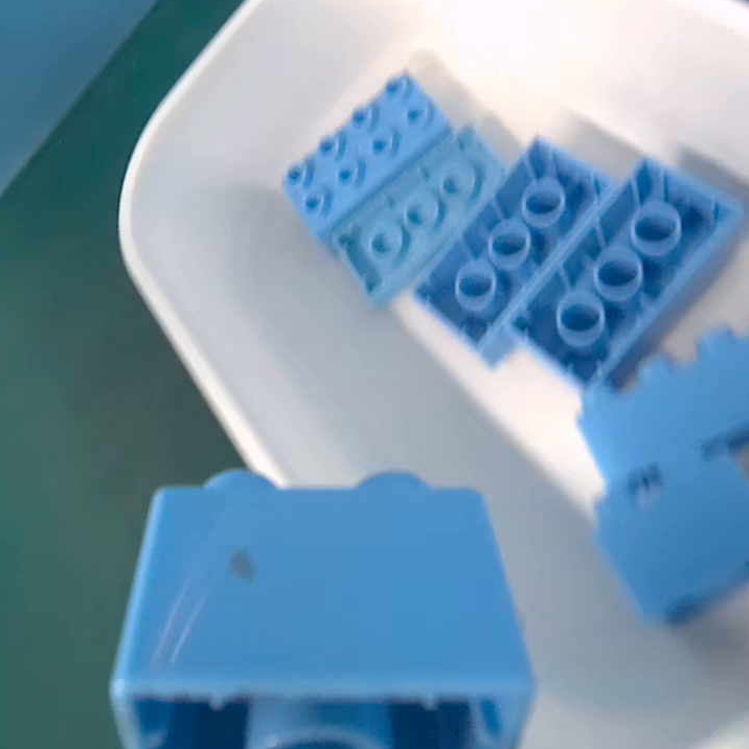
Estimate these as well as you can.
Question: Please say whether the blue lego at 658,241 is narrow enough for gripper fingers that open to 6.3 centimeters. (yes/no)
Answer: yes

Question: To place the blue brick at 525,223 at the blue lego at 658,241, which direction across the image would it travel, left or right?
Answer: right

